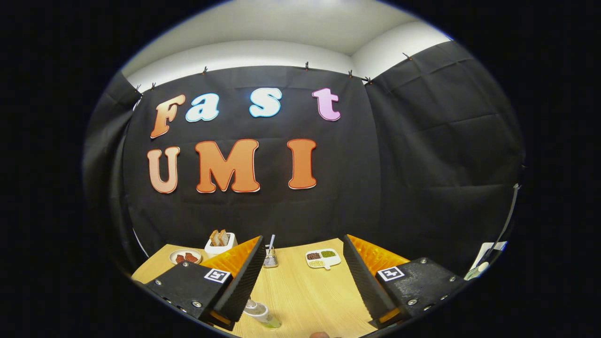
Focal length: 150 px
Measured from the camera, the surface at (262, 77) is 79 centimetres away.
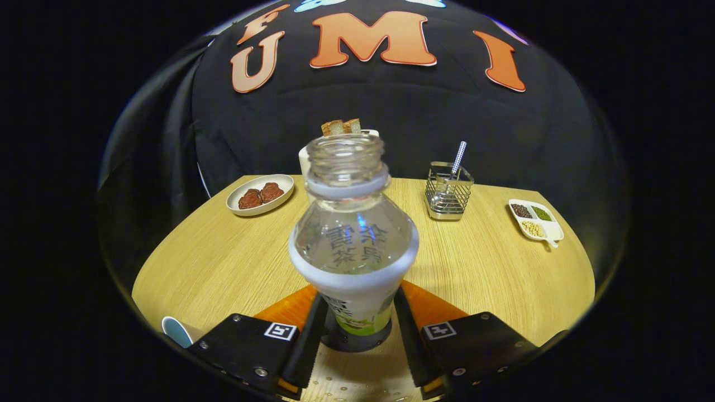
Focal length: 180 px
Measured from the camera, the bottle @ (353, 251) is 7 centimetres away.
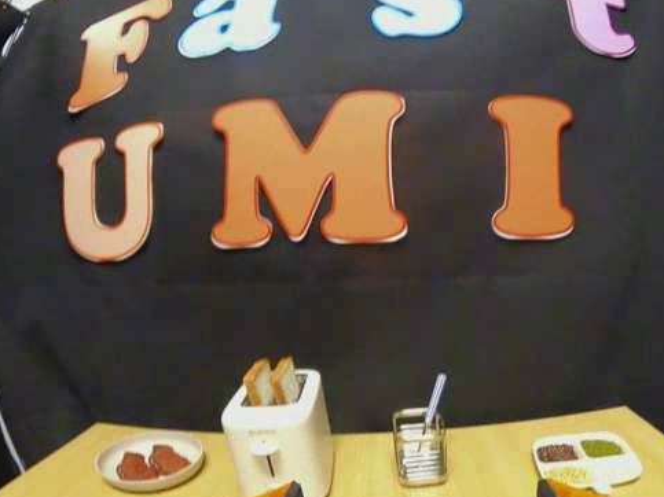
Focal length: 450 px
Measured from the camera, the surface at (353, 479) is 55 centimetres away.
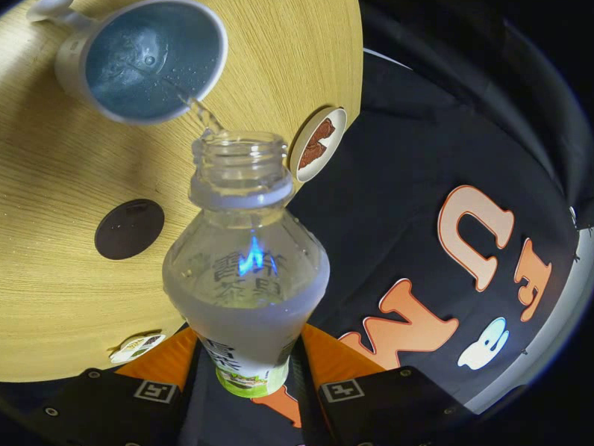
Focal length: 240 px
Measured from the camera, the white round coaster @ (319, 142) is 52 centimetres away.
